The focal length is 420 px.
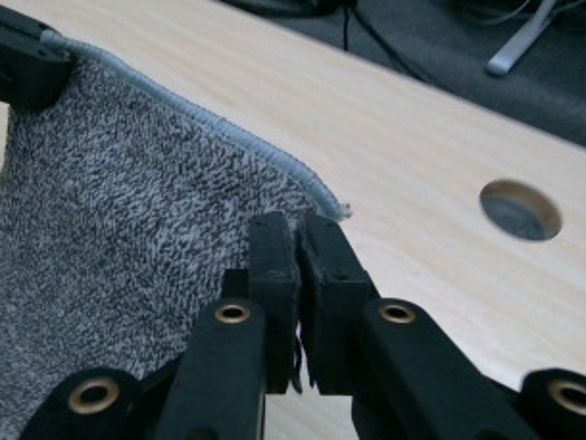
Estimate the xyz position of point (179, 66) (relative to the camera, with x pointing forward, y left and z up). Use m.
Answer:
(0.340, 0.095, 0.128)

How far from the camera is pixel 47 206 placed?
129 mm

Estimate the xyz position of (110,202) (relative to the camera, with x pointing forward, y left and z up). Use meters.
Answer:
(0.111, 0.051, 0.005)

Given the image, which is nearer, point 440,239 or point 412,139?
point 440,239

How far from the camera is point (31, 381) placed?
0.159 metres

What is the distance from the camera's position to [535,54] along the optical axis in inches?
63.06

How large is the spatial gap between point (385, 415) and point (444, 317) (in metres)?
0.175

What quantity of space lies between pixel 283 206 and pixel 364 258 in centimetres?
15.9

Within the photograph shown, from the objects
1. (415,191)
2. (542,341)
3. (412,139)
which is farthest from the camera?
(412,139)

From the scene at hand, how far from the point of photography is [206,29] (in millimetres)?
375

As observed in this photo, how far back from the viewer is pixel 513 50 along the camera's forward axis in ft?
5.035

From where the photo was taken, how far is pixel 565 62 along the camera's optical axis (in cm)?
158.4

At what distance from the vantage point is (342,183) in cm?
27.9

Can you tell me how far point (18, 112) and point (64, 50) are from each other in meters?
0.031

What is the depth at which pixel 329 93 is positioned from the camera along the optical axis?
1.098ft

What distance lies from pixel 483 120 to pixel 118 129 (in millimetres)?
295

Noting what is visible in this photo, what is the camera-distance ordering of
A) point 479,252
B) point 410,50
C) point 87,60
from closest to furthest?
point 87,60 → point 479,252 → point 410,50

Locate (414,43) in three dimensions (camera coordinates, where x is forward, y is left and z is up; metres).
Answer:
(1.579, -0.442, 0.652)

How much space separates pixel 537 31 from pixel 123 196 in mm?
1916

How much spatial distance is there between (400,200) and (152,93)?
19.3 cm

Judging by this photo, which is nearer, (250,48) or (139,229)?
(139,229)

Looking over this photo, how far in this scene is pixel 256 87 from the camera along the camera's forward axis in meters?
0.331

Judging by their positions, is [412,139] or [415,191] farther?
[412,139]
